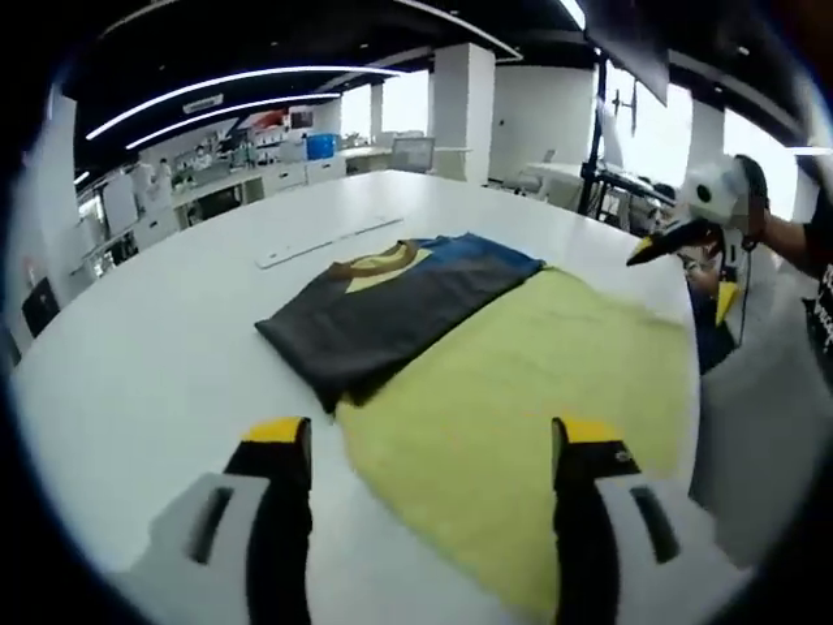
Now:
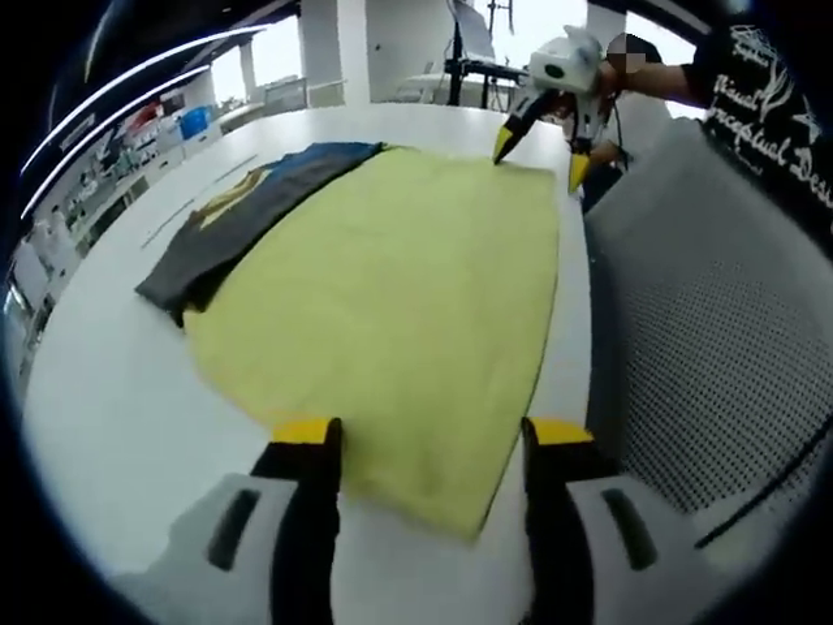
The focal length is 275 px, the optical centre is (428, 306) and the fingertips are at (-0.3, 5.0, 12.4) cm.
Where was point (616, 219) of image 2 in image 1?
[723, 393]
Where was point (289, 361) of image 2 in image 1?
[470, 500]
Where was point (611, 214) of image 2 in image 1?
[719, 388]
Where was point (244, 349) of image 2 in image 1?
[418, 473]
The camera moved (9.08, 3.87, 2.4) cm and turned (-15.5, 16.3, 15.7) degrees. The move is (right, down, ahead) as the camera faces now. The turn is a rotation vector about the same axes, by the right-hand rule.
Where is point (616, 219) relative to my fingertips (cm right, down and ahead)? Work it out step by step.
Same point in image 1: (723, 393)
Lens distortion: too large to triangulate
Estimated depth ≈ 20.6 cm
Right of the camera ≈ 17.7 cm
Down from the camera ≈ -8.2 cm
From the fingertips = (right, down, depth) - fingertips = (17.7, -8.2, 20.6) - (-0.3, 5.0, 12.4) = (18.0, -13.2, 8.2) cm
Between the fingers? no
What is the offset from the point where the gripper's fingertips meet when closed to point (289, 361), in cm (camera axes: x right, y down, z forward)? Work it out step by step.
Same point in image 1: (470, 500)
Lens distortion: too large to triangulate
Estimated depth ≈ 14.4 cm
Right of the camera ≈ -8.1 cm
Down from the camera ≈ 3.2 cm
From the fingertips = (right, down, depth) - fingertips = (-8.1, 3.2, 14.4) - (-0.3, 5.0, 12.4) = (-7.8, -1.8, 2.0) cm
Between the fingers? no
